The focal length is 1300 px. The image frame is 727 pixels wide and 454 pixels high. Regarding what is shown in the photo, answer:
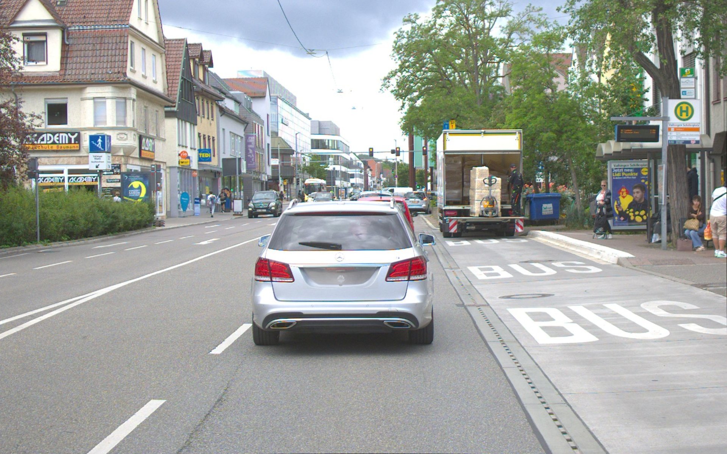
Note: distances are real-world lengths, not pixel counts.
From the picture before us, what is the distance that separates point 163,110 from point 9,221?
35326 millimetres

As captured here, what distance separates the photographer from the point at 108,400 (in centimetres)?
971

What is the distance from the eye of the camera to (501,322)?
1539cm

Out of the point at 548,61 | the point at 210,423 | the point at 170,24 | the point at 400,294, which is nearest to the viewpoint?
the point at 210,423

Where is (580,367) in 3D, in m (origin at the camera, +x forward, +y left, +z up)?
(11.45, -1.94, -1.27)

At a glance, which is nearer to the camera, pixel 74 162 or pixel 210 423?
pixel 210 423

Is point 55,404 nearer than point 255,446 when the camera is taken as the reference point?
No

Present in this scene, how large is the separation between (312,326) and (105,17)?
5724 cm

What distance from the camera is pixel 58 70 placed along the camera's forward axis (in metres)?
65.8

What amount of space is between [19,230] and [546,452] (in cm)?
3322

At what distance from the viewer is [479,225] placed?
4159 centimetres

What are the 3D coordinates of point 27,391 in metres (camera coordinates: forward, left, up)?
(10.17, 2.61, -1.32)

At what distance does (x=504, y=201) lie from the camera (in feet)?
131

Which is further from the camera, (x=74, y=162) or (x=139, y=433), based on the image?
(x=74, y=162)

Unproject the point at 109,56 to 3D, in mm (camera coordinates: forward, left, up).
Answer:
(65954, 12792, 8410)

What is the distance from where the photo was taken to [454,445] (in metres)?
7.96

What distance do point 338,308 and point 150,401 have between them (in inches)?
105

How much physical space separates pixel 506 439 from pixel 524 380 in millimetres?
2606

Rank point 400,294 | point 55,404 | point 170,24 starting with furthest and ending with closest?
point 170,24 > point 400,294 > point 55,404

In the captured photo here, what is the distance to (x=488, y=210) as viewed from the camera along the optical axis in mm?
40151

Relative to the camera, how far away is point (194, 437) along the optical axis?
8274 millimetres

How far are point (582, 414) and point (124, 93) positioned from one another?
2294 inches

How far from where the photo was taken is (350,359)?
12132 millimetres
